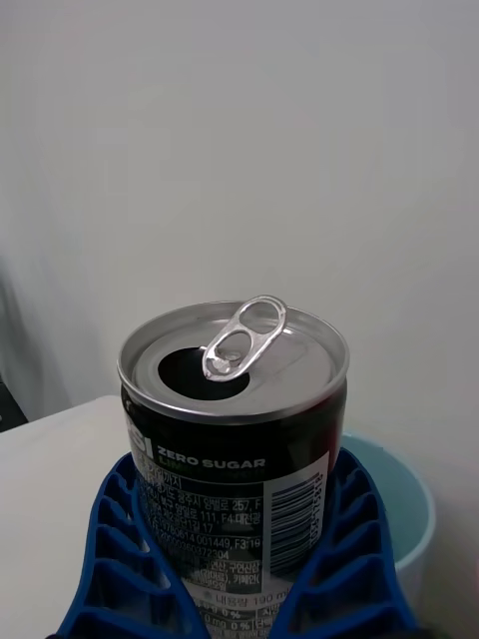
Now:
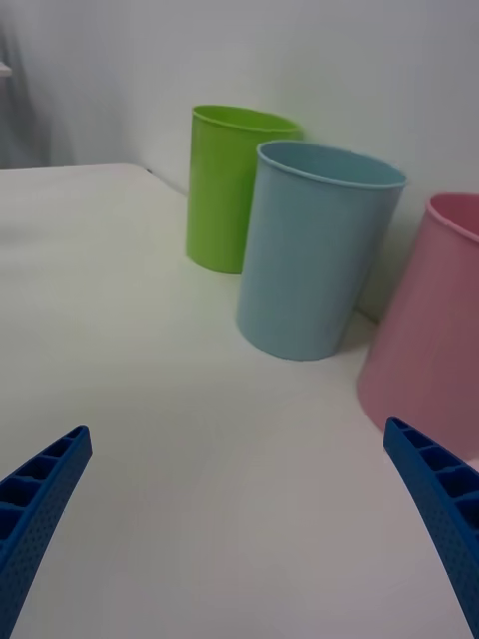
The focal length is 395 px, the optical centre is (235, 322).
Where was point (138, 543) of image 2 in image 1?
out of view
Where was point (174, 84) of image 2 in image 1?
[138, 326]
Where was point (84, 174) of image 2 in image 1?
[57, 428]
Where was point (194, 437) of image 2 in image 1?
out of view
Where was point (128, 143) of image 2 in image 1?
[106, 374]
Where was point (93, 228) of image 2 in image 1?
[55, 526]
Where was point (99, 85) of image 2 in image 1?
[75, 321]
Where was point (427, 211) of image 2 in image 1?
out of view
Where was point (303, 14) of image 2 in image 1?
[247, 272]
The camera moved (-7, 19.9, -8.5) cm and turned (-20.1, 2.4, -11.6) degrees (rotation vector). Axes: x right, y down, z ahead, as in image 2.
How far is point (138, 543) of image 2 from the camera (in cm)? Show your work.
Same point in image 1: out of view, so can't triangulate
Depth ≈ 29.0 cm
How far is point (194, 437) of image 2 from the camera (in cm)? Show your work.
Same point in image 1: out of view, so can't triangulate
Depth ≈ 37.5 cm
